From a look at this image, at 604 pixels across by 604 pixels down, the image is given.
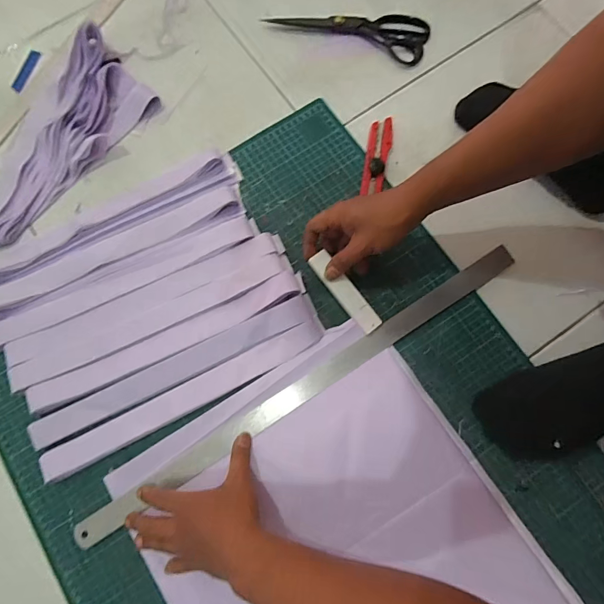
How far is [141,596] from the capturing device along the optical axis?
1.334 ft

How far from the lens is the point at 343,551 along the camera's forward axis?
40.7 cm

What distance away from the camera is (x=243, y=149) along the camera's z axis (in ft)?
1.781

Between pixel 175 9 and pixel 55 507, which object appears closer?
pixel 55 507

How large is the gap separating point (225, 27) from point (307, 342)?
0.501 meters

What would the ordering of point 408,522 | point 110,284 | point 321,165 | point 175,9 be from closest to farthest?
point 408,522
point 110,284
point 321,165
point 175,9

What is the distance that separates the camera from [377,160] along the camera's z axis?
1.733ft

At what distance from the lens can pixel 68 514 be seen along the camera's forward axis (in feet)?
1.390

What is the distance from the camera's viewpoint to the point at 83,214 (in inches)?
19.92

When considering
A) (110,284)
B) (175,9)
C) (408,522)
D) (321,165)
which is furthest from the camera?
(175,9)

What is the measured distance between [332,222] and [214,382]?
237mm

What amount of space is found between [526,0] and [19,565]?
108.3 centimetres

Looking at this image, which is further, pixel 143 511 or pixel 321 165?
pixel 321 165

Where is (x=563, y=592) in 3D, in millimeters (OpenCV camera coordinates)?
(271, 301, 389)

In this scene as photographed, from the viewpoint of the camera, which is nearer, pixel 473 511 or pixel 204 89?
pixel 473 511

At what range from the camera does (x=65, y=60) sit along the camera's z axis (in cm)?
55.3

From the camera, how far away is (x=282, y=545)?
306 millimetres

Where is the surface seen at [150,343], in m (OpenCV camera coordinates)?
(-0.188, 0.051, 0.460)

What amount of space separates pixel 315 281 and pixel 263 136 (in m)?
0.226

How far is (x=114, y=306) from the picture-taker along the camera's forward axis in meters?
0.470

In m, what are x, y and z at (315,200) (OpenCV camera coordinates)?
(0.018, -0.137, 0.525)

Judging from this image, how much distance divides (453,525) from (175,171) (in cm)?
55.6

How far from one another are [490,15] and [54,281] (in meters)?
0.752
